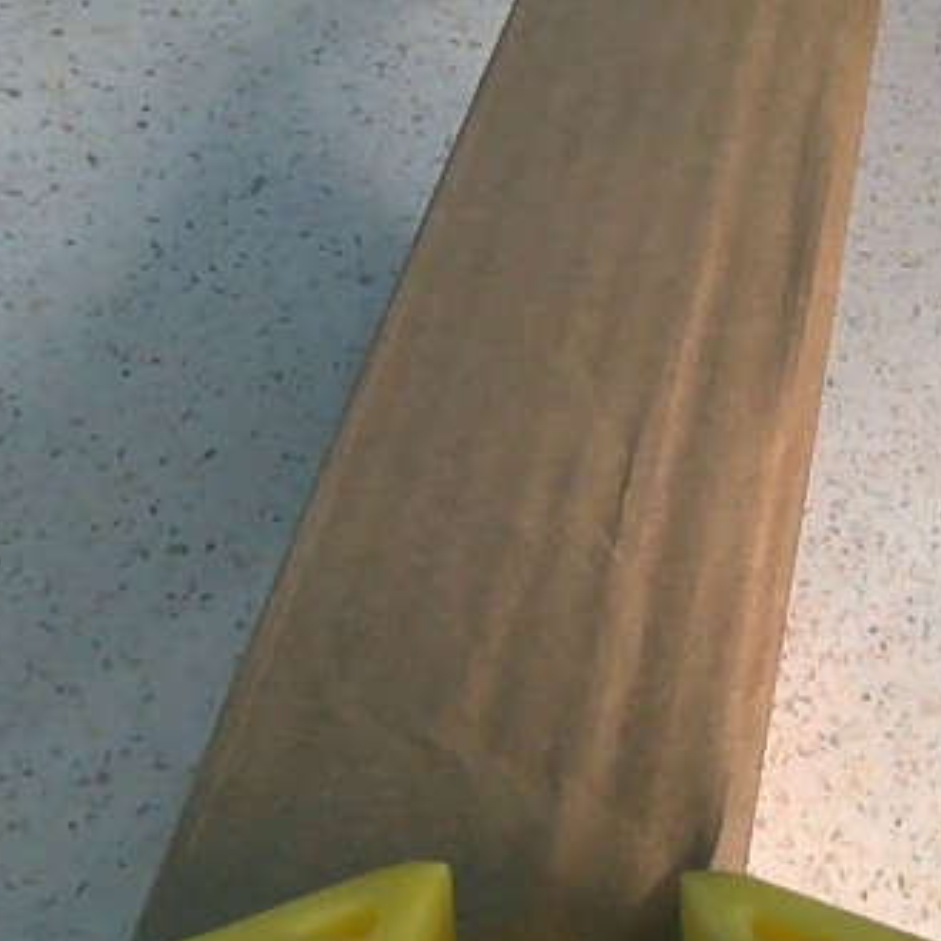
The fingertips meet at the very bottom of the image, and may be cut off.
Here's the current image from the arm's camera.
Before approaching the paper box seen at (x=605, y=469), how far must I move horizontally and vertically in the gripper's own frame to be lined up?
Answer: 0.2in to the right, 0.8in up
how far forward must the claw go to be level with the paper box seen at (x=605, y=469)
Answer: around 1.9in
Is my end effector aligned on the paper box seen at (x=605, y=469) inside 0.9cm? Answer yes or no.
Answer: no
